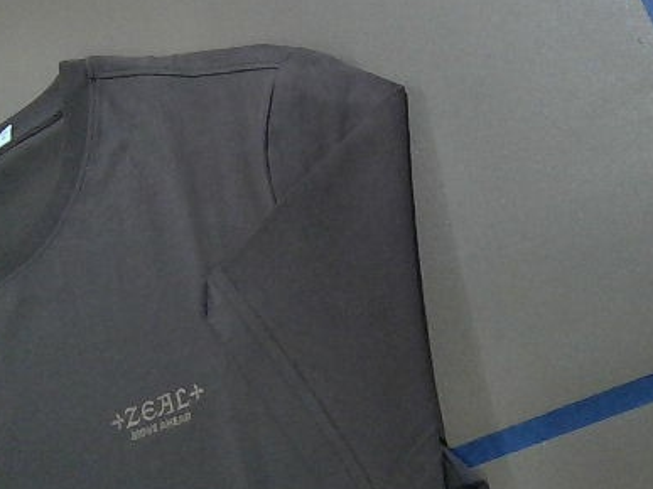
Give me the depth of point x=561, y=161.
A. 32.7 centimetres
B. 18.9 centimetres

A.

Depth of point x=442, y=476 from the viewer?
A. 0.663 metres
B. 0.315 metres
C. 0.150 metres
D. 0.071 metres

B.

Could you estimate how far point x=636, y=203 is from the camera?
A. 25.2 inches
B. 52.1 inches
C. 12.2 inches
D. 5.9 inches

C.

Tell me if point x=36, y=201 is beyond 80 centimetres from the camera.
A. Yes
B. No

B.

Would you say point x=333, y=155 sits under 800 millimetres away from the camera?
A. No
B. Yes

B.

